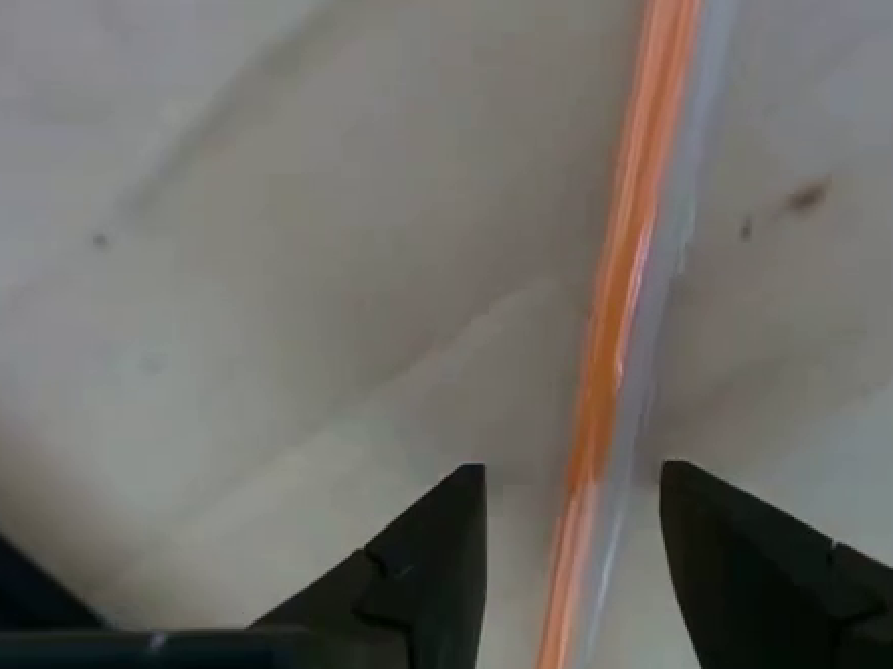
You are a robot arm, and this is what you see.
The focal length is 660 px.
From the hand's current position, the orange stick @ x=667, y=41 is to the right.
